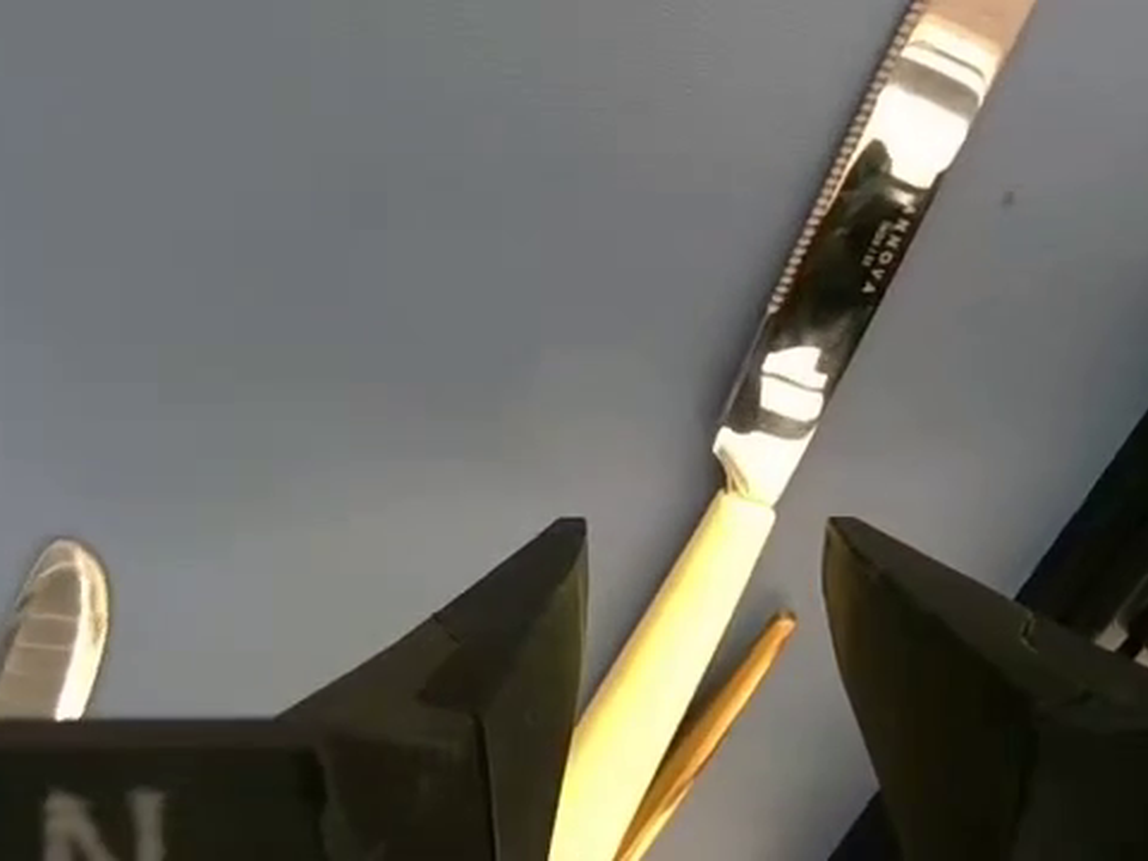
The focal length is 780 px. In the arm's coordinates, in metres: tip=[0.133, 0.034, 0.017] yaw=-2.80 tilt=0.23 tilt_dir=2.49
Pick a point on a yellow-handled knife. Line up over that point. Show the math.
Yellow-handled knife: at (811, 395)
Where the gripper would land: (687, 434)
Gap right in the picture ≈ 0.021 m
Gap up in the picture ≈ 0.007 m
Picture right, in the arm's axes = (cos(yaw), sin(yaw)) = (cos(-2.80), sin(-2.80)) = (-0.942, -0.335)
Picture up, in the arm's axes = (-sin(yaw), cos(yaw)) = (0.335, -0.942)
Move = gap right × picture right + gap up × picture up = 0.021 × (-0.942, -0.335) + 0.007 × (0.335, -0.942) = (-0.017, -0.014) m
New position = tip + move = (0.133, 0.034) + (-0.017, -0.014) = (0.116, 0.020) m
Length of the move = √((-0.017)² + (-0.014)²) = 0.022 m
Already lined up (within 0.02 m)? 0.022 ≥ 0.02, so no
